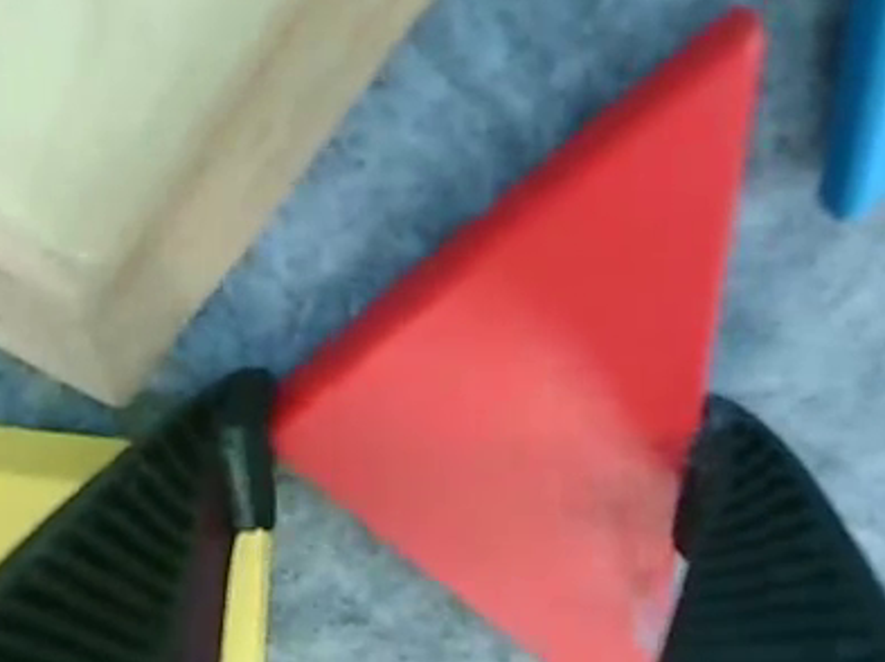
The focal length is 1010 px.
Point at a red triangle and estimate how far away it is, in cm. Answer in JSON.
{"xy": [505, 413], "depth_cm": 10.5}
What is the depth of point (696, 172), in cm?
8.9
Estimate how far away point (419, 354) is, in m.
0.102
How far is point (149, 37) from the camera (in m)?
0.096
